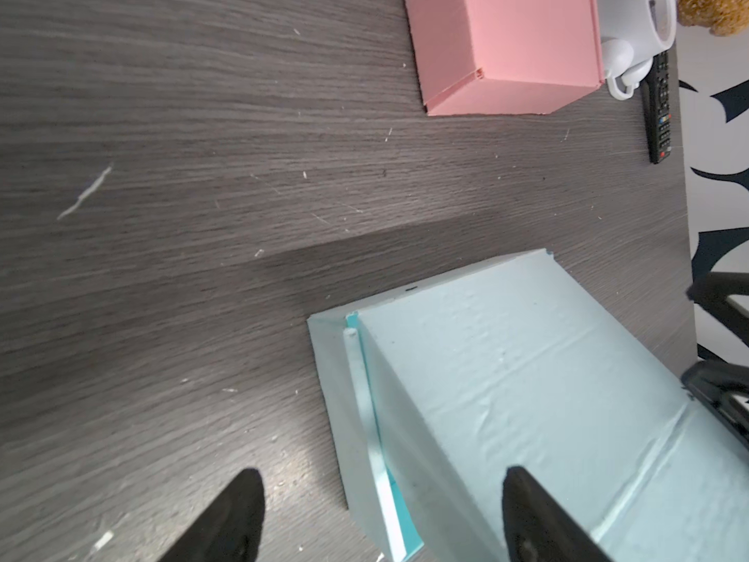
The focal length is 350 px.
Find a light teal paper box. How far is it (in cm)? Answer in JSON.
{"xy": [482, 371], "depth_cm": 13.5}
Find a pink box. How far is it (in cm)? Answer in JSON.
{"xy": [506, 52], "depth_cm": 19.1}
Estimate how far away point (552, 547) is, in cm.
6.9
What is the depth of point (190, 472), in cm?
14.0
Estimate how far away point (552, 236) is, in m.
0.296
